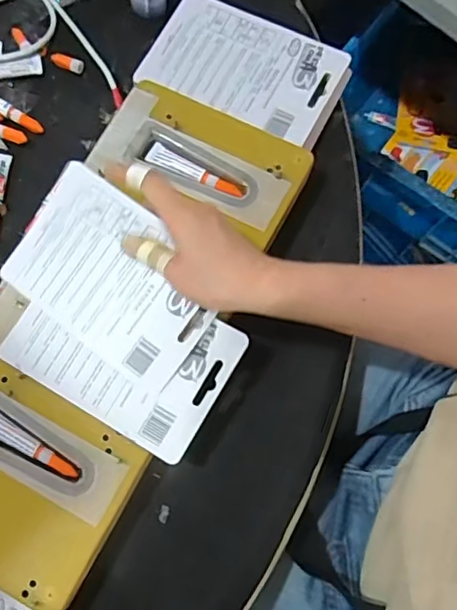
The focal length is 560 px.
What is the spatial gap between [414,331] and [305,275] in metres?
0.078

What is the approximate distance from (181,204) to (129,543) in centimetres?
25.9

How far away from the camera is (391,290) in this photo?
374 millimetres

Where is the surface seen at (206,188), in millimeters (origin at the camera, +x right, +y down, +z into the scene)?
(-22, -96, 483)

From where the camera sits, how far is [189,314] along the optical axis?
0.422 meters

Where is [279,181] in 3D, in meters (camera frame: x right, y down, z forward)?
(0.039, -0.100, 0.486)

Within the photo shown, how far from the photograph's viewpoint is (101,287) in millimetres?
430

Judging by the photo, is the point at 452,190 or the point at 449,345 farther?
the point at 452,190

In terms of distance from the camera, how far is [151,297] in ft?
1.383

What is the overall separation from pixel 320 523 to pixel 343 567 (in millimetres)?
40

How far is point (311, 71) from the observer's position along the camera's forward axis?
1.790ft

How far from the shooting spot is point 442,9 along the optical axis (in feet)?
2.018

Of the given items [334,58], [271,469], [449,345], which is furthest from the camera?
[334,58]

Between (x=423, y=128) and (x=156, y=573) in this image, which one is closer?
(x=156, y=573)

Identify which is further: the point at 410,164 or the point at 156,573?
the point at 410,164

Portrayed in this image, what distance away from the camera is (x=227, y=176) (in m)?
0.489

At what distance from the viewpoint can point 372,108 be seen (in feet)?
3.103

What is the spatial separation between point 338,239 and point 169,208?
0.190 m

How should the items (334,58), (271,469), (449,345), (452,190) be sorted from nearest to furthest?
(449,345) < (271,469) < (334,58) < (452,190)

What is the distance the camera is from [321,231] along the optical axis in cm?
52.1

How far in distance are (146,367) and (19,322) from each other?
0.111 metres

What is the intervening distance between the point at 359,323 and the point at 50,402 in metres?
0.232

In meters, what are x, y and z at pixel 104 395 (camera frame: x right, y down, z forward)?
(-0.097, 0.071, 0.416)
